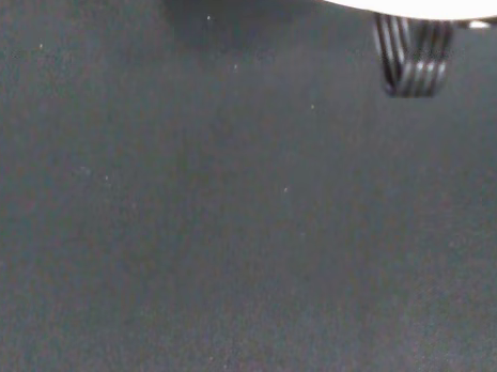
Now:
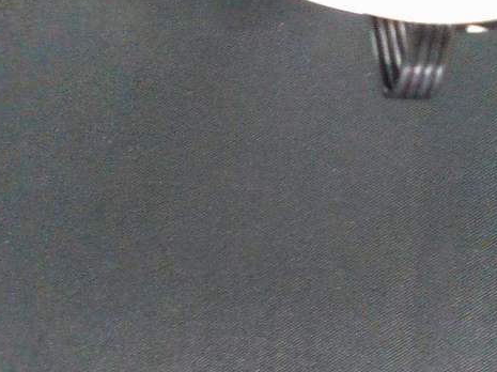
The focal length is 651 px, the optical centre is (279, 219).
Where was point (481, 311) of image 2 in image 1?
[417, 308]
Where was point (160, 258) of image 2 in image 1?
[137, 272]
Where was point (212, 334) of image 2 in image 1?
[183, 337]
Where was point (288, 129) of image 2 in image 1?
[245, 155]
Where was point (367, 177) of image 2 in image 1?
[315, 195]
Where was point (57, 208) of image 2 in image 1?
[44, 232]
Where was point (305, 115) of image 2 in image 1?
[259, 143]
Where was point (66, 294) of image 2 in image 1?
[55, 307]
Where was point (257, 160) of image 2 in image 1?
[218, 183]
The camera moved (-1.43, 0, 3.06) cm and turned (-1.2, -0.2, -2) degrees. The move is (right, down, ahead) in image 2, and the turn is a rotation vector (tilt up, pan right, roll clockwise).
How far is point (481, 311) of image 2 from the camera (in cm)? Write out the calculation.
In image 1: (417, 308)
Lens distortion: small
Without the rotation = (417, 308) rotated by (1.2, 0.2, 2) degrees = (416, 299)
Parallax in x = 416 − 481 = -65 px
Pixels from centre = 416 − 279 = 137 px
Depth = (focal length × move right − pixels from centre × move ahead) / parallax = (651 × (-1.43) − 137 × 3.06) / (-65) = (-930.93 − 419.22) / (-65) = -1350.15 / (-65) = 20.8 cm
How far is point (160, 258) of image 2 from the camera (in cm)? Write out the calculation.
In image 1: (137, 272)
Lens distortion: small
Without the rotation = (137, 272) rotated by (1.2, 0.2, 2) degrees = (138, 253)
Parallax in x = 138 − 160 = -22 px
Pixels from centre = 138 − 279 = -141 px
Depth = (focal length × move right − pixels from centre × move ahead) / parallax = (651 × (-1.43) − (-141) × 3.06) / (-22) = (-930.93 − (-431.46)) / (-22) = -499.47 / (-22) = 22.7 cm
